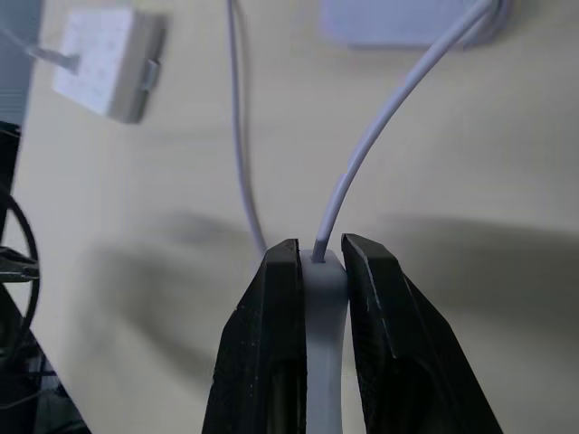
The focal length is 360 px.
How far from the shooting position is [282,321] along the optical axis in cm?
6.5

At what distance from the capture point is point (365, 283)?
75 millimetres

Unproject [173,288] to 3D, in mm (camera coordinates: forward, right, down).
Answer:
(241, -75, 49)

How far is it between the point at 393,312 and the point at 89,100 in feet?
1.01

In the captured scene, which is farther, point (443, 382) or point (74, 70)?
point (74, 70)

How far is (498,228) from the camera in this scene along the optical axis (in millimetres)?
121

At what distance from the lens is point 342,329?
0.09m

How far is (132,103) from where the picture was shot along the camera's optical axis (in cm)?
28.5

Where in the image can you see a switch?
(325, 272)

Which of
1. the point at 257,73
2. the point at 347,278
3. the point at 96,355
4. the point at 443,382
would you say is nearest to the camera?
the point at 443,382

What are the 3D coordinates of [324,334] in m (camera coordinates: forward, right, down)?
(0.086, 0.010, 0.029)

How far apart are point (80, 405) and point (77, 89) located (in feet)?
0.90

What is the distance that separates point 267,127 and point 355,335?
141 millimetres

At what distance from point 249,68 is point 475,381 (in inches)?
7.82

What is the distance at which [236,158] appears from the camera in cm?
21.1

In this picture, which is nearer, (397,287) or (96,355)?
(397,287)

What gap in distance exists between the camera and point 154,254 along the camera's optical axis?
0.26m

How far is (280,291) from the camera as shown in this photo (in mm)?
71
